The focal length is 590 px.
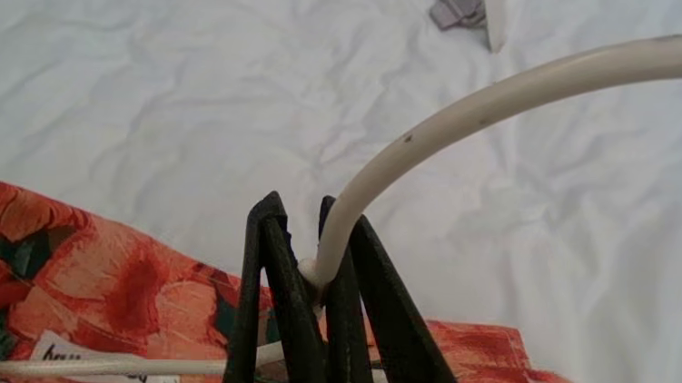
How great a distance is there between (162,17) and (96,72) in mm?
96

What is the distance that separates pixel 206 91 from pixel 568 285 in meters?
0.369

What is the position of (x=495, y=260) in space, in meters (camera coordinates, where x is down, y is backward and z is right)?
(0.057, -0.491, 0.123)

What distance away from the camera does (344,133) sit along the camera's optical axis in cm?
55.8

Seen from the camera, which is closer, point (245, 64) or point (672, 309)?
point (672, 309)

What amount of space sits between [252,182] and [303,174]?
4.8 cm

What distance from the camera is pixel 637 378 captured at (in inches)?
17.11

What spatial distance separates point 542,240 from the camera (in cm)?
49.9

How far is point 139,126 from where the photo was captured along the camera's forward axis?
0.551m

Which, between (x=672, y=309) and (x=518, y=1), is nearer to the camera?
(x=672, y=309)

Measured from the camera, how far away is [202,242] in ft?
1.613

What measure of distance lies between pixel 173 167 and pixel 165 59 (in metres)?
0.134

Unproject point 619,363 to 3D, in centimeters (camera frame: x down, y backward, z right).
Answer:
(12.6, -44.1, 20.0)

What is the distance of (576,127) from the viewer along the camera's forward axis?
562 millimetres

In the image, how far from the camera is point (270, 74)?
0.591 m

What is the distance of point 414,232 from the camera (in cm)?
50.5

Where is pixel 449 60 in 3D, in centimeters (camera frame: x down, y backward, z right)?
(-12.8, -60.6, 10.3)

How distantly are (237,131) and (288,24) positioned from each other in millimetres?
144

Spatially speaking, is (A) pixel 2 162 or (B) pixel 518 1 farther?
(B) pixel 518 1

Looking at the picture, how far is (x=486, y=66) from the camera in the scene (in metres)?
0.603

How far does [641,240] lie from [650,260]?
19 mm
